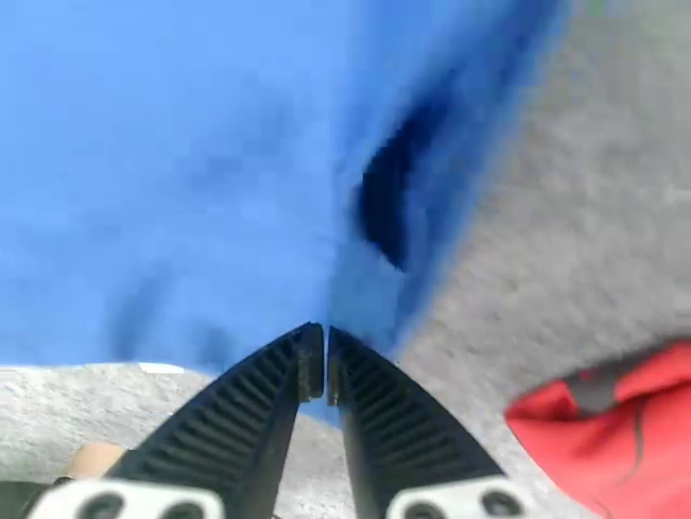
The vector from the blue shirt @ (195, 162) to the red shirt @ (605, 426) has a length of 148 mm.
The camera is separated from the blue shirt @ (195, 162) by 137 mm.
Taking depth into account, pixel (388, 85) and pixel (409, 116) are 9 mm apart.
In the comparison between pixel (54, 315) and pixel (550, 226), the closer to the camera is pixel (550, 226).
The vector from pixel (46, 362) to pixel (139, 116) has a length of 137 mm.
